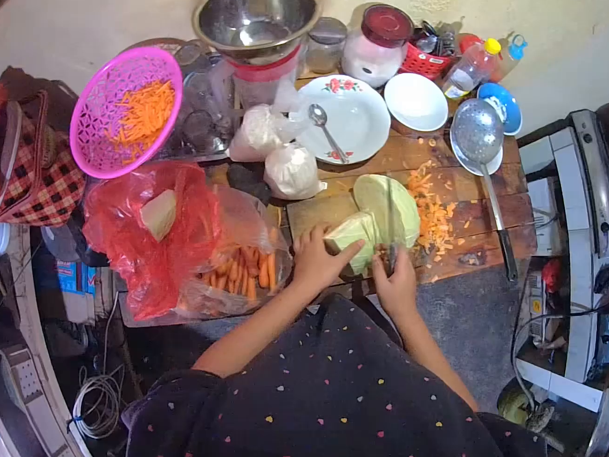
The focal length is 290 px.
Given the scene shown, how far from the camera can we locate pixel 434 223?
591 mm

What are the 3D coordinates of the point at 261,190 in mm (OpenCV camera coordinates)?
(-85, -76, 560)

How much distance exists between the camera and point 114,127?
0.50 meters

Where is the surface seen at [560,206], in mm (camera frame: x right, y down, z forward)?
(1386, -134, 1101)

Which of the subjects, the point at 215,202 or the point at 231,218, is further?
the point at 231,218

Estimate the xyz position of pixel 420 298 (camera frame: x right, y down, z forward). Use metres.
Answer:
(0.580, 0.355, 1.328)

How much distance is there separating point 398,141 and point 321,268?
0.36m

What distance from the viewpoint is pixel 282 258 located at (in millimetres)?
559

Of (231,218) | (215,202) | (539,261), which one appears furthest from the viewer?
(539,261)

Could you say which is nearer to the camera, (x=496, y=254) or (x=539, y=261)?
(x=496, y=254)

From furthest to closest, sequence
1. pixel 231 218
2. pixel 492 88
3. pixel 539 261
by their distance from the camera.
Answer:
pixel 539 261 → pixel 492 88 → pixel 231 218

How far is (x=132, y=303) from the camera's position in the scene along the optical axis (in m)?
0.48

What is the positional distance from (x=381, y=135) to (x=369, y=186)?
0.13 m

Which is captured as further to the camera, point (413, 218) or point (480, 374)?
point (480, 374)

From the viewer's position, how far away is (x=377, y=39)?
45.6cm

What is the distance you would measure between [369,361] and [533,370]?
1715 mm

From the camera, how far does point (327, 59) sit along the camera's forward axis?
23.12 inches

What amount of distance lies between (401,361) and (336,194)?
0.38 meters

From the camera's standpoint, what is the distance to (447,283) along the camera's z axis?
1331mm

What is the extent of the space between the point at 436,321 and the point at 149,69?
156.3 centimetres

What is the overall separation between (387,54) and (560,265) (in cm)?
155.0

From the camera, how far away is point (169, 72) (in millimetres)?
448

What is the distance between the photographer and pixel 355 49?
525 millimetres
